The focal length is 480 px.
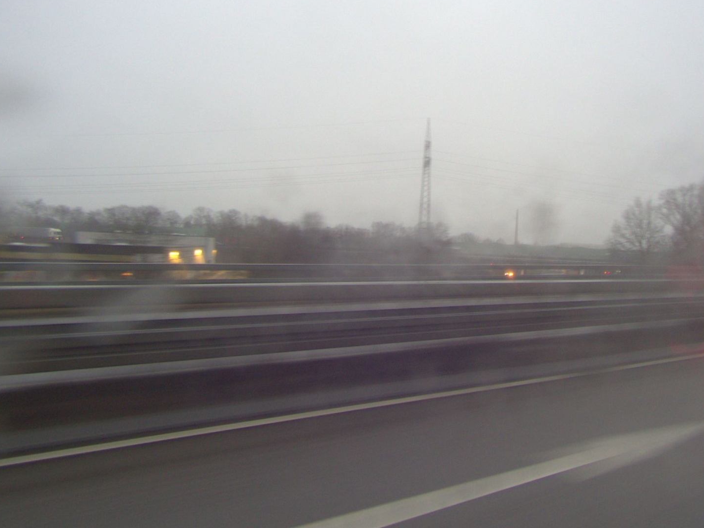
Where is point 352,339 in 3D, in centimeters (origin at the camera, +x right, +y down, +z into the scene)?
(1, 89, 595)

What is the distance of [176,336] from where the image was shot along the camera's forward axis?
5.11m

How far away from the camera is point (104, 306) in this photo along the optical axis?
5.06 metres

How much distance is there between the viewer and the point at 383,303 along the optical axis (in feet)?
23.0

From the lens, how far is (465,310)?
673cm

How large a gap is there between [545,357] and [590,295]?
9.80 feet

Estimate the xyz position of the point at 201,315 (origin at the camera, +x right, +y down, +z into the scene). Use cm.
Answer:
(-176, 59, 591)

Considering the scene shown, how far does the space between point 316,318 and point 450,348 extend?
2.36 meters

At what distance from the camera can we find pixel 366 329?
6.00 meters

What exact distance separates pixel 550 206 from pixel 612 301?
1972 centimetres

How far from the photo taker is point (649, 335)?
822 cm

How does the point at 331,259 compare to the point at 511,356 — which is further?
the point at 331,259

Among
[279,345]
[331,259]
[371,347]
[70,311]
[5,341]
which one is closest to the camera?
[5,341]

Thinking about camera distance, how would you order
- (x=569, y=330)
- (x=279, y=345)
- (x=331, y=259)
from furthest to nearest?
1. (x=331, y=259)
2. (x=569, y=330)
3. (x=279, y=345)

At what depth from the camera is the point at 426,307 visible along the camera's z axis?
726 centimetres

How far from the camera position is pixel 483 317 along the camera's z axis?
6830mm

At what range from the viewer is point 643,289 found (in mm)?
9328

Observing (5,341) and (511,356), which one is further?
(511,356)

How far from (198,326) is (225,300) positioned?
40cm

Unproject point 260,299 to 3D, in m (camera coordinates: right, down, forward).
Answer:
(-1.03, 0.39, 5.63)

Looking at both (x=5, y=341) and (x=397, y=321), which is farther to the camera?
(x=397, y=321)

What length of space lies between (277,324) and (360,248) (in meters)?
51.7

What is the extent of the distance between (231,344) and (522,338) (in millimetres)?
5075
